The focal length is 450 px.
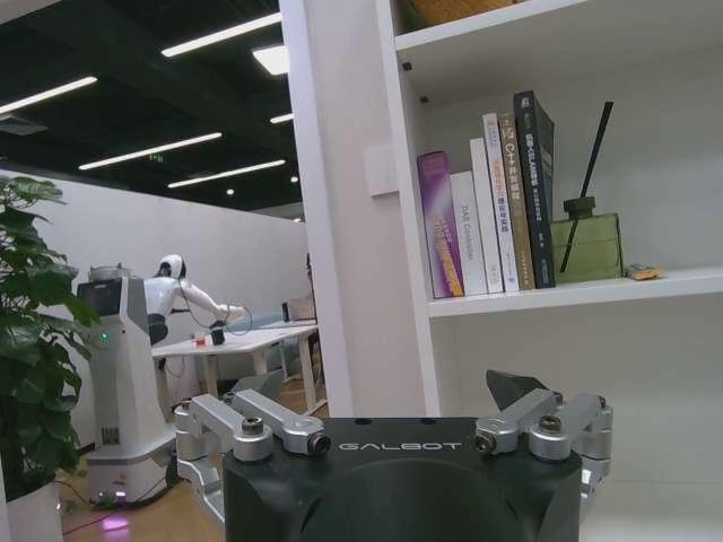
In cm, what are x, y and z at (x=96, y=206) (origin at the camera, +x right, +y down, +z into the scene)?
(-240.0, -63.0, 398.9)

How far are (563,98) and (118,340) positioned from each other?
8.155 feet

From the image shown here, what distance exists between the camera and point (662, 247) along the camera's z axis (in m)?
0.696

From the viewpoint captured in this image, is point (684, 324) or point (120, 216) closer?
point (684, 324)

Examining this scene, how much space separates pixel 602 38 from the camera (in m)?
0.597

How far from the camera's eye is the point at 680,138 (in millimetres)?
682

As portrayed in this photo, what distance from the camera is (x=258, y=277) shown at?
5.890m

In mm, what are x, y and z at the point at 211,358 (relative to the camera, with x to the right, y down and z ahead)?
(-1354, 750, 3992)

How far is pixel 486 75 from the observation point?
67.2 cm

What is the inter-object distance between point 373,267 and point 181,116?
6763 millimetres

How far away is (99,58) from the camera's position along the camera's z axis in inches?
171.43

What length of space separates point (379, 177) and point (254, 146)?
21.003 feet

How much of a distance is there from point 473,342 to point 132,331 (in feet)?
7.475

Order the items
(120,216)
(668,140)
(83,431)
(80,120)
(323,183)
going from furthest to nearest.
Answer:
1. (80,120)
2. (120,216)
3. (83,431)
4. (323,183)
5. (668,140)

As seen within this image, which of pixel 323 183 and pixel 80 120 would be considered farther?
pixel 80 120

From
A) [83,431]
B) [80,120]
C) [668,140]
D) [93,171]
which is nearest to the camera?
[668,140]

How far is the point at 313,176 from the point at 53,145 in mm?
7829

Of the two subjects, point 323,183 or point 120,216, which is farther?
point 120,216

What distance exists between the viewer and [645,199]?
2.296ft

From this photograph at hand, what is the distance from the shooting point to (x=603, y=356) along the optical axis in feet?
2.395

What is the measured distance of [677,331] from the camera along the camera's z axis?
2.282 feet

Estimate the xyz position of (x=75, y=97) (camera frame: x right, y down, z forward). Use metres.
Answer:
(-3.719, -2.311, 5.712)

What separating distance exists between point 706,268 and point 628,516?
0.376 m
